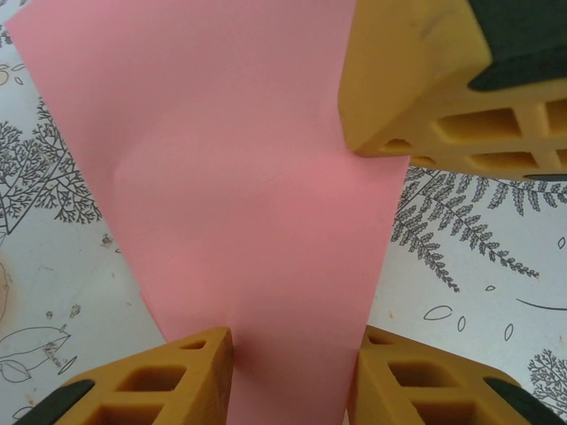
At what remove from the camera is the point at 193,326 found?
10.5 cm

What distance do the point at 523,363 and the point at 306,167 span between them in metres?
0.10

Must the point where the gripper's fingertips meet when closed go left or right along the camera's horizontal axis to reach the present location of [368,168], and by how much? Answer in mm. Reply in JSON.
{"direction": "right", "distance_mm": 19}

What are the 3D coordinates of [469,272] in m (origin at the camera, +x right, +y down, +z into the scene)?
(0.066, 0.021, 0.120)

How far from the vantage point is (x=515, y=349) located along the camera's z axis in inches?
4.48

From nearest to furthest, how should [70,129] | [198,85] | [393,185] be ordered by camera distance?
[393,185], [198,85], [70,129]

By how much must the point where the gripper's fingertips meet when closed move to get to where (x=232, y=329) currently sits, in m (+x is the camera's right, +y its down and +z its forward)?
(-0.015, -0.002, 0.005)

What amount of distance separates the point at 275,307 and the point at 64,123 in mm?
105

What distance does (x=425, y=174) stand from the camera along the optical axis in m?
0.13

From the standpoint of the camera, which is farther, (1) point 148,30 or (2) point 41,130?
(2) point 41,130

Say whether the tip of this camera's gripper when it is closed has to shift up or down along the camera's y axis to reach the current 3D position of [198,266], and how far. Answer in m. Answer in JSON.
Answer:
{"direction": "up", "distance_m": 0.019}

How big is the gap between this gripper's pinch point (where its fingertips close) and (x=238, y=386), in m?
0.02

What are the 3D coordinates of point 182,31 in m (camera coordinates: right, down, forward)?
(-0.031, -0.057, 0.109)

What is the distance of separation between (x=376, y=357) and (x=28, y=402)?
11.7 centimetres

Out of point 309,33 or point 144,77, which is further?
point 144,77

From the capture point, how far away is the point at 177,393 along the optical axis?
0.197 feet

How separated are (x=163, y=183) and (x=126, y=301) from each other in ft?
0.15

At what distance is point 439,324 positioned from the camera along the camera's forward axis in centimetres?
11.6

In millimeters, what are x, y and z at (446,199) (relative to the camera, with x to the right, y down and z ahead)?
(60, -5, 126)

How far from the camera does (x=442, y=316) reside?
117 mm

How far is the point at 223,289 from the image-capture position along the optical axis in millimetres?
100

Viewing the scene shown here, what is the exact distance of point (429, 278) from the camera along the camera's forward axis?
120 mm

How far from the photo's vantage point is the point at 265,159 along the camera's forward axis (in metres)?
0.09

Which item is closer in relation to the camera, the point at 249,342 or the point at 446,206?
the point at 249,342

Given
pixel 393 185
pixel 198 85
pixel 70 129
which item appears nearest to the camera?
pixel 393 185

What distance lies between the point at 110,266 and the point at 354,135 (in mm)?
99
